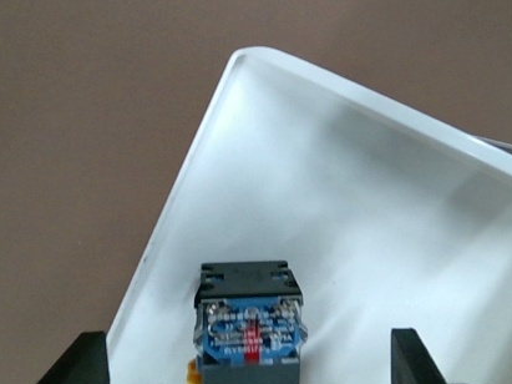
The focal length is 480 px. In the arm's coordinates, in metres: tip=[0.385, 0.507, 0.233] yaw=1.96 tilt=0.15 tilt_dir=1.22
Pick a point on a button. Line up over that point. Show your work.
Button: pixel (249, 332)
Going straight down, the gripper lands at: (248, 337)
Offset right in the picture ≈ 0.000 m
Offset up in the picture ≈ 0.009 m
Picture right, in the arm's axes = (cos(yaw), sin(yaw)) = (cos(1.96), sin(1.96)) = (-0.379, 0.925)
Picture up, in the arm's axes = (-sin(yaw), cos(yaw)) = (-0.925, -0.379)
Move = offset right * picture right + offset up * picture up = 0.000 * (-0.379, 0.925) + 0.009 * (-0.925, -0.379) = (-0.008, -0.003) m
Target = tip + move = (0.385, 0.507) + (-0.008, -0.003) = (0.377, 0.504) m
Length of the move = sqrt((-0.008)^2 + (-0.003)^2) = 0.009 m
Lined up already (within 0.02 m)? 0.009 < 0.02, so yes
